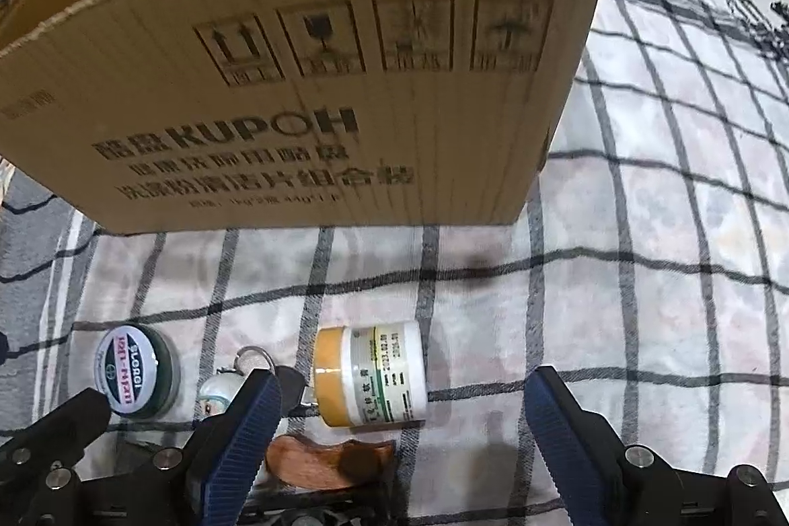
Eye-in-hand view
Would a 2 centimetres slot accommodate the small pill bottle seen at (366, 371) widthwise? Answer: nope
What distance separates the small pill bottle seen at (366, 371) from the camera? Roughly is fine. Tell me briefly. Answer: Approximately 14 centimetres.
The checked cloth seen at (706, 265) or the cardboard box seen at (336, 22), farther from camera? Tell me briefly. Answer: Looks like the checked cloth.
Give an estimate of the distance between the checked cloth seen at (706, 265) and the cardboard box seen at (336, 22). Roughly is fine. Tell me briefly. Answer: 21 centimetres or so.
